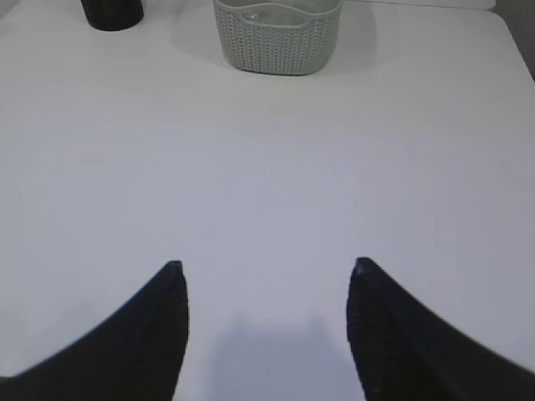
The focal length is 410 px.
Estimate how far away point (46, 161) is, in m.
0.429
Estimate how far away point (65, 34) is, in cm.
56.6
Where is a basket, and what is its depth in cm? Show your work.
Position in the image: (276, 43)
Endpoints: (220, 38), (336, 38)
Size in the image = 336 − 220 = 116 px
Physical size ≈ 14.0 cm
Distance = focal length × physical size ÷ size in the image = 410 × 14.0 ÷ 116 = 49.5 cm
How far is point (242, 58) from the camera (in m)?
0.510
